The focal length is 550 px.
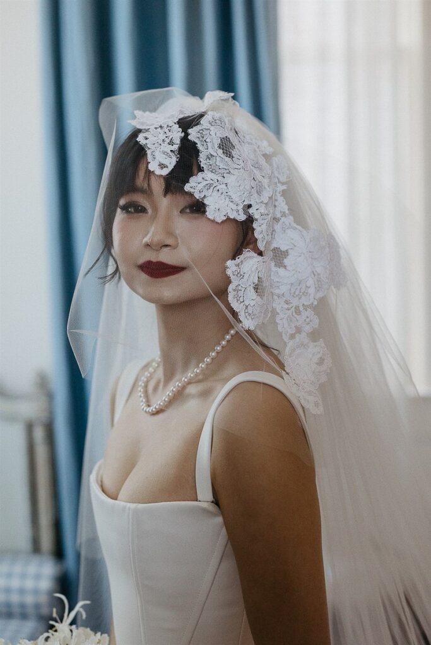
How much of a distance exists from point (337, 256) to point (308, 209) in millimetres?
89

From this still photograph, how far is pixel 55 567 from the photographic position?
5.75ft

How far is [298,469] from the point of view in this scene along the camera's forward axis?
0.76 metres

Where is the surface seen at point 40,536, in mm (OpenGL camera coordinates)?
(-574, -705, -1812)

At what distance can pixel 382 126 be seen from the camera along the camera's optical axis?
1920 mm

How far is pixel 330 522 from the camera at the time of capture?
871 mm

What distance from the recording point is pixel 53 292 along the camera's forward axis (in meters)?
1.79

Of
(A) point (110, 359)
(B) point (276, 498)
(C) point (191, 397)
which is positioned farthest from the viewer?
(A) point (110, 359)

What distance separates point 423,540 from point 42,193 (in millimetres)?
1552

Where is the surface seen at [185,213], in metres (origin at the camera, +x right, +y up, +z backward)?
(-0.04, 0.16, -0.80)

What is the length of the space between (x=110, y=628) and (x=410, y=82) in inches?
74.8

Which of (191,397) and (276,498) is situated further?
(191,397)

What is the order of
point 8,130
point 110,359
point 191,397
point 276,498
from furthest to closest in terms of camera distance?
1. point 8,130
2. point 110,359
3. point 191,397
4. point 276,498

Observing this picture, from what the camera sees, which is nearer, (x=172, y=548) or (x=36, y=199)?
(x=172, y=548)

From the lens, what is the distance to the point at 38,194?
6.09ft

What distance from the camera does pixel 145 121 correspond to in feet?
2.77

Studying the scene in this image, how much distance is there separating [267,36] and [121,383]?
128 cm

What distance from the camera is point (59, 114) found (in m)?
1.76

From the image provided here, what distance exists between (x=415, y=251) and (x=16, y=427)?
4.73 feet

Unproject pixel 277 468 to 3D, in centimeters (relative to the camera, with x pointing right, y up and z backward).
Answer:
(8, -20, -75)

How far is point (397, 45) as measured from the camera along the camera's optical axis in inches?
74.8

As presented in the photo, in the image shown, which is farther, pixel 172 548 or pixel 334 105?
pixel 334 105

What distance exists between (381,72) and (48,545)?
1.95 meters
